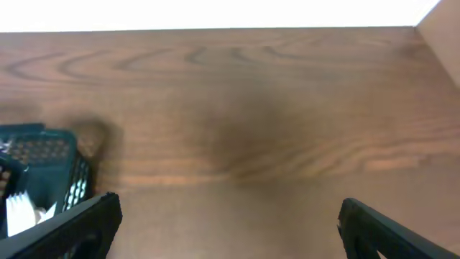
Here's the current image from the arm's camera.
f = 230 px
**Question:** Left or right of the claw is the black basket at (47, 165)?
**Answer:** left

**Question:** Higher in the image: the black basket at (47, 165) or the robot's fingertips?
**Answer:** the black basket at (47, 165)

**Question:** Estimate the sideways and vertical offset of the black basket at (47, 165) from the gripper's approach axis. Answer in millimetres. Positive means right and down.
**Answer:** -268, 120

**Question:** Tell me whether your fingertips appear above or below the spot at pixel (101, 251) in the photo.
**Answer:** above

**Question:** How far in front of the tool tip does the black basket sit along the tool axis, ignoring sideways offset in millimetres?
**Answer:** 213

